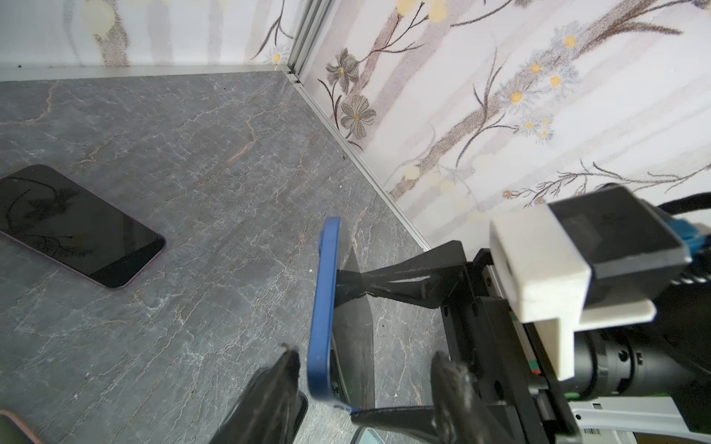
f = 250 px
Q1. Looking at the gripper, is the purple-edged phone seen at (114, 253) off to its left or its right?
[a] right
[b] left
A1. [b] left

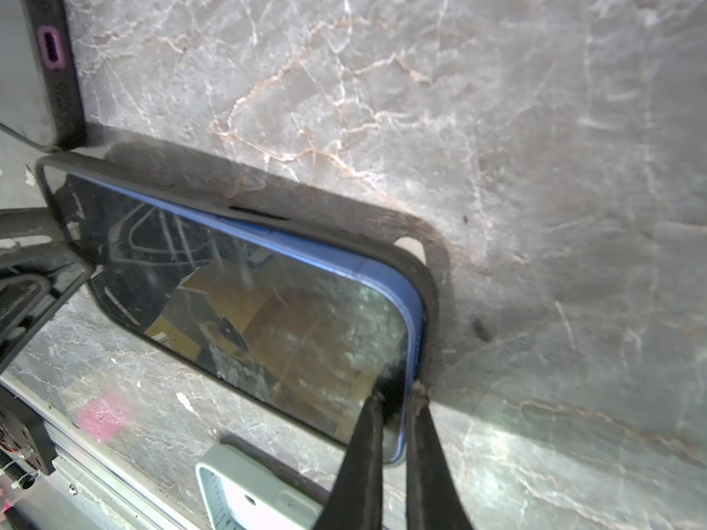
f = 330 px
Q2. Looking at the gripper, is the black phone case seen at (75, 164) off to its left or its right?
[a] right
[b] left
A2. [b] left

